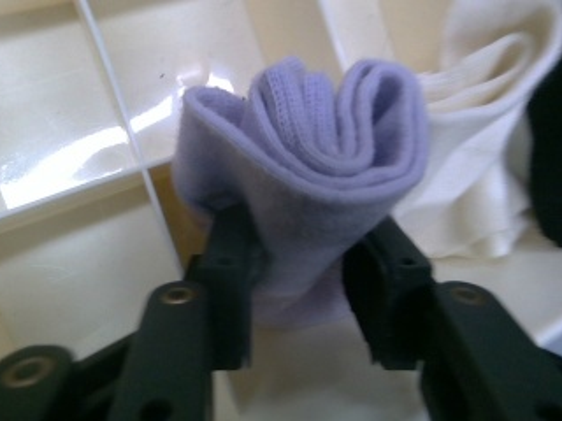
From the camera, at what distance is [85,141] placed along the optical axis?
12.1 centimetres

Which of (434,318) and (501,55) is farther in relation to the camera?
(501,55)

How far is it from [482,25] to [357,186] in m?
0.064

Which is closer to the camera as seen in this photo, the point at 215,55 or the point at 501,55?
the point at 501,55

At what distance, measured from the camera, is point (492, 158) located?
0.387ft

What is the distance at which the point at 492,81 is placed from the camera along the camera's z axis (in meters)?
0.091

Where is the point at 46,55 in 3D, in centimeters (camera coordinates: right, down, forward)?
(-7.5, -5.0, 11.7)

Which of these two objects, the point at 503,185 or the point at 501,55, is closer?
the point at 501,55

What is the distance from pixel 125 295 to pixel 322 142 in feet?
0.310

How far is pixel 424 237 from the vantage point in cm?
13.4

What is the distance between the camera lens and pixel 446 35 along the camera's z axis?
0.335 ft

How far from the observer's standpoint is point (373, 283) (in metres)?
0.079

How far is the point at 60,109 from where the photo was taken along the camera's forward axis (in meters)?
0.119

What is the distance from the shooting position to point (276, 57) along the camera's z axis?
0.142 m

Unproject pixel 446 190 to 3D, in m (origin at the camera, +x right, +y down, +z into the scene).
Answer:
(0.051, -0.006, 0.120)

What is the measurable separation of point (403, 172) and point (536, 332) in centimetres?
5.3

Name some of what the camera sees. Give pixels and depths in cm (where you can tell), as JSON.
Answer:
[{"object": "white sock", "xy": [476, 132]}, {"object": "cream divided organizer", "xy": [48, 149], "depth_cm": 11.8}, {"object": "rolled purple sock", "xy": [311, 139]}]

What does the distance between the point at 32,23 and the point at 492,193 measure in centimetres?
15.5
